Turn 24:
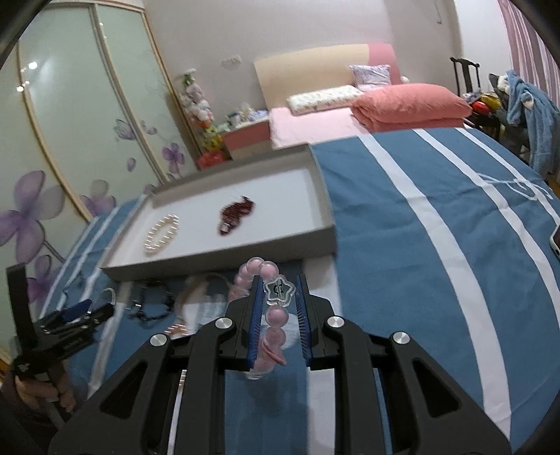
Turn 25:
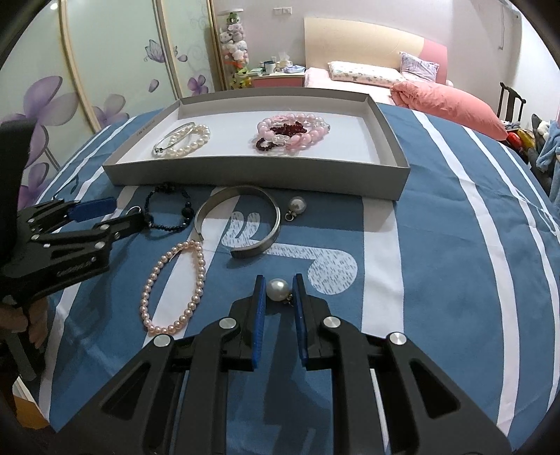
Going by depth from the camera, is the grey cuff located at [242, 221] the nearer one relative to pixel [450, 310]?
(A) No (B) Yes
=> A
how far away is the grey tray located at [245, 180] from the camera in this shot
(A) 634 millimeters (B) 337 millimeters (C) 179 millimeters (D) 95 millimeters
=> C
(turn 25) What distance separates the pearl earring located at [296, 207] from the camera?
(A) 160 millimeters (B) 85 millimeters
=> A
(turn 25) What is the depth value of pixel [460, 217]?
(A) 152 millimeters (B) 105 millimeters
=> A
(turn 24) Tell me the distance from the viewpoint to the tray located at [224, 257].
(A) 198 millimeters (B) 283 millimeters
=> A
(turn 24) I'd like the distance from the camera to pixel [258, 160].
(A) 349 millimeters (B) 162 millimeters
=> A
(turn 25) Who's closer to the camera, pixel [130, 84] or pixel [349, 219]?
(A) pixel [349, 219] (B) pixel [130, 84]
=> A
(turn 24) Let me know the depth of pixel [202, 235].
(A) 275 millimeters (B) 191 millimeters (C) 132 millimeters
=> A
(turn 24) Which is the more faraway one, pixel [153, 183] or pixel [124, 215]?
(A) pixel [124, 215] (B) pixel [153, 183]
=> B
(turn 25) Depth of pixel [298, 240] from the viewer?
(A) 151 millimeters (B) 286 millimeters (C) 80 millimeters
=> A
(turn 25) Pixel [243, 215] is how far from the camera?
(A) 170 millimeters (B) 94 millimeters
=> A
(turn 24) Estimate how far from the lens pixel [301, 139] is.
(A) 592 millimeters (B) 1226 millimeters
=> B
